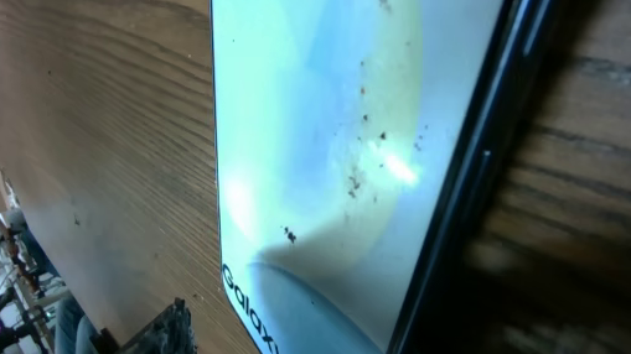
Q: Need the closer of pixel <554, 266> and pixel <83, 0> to the camera.
A: pixel <554, 266>
Q: How far are pixel <554, 266> and pixel <441, 238> from each other in metres? Just the number.
A: 0.020
Q: Work out how far pixel <252, 168> is from the camera's viewpoint. In metres, please. Just the number.
A: 0.096
Q: depth from camera for pixel <329, 138>
In metres, please. Just the number.
A: 0.074
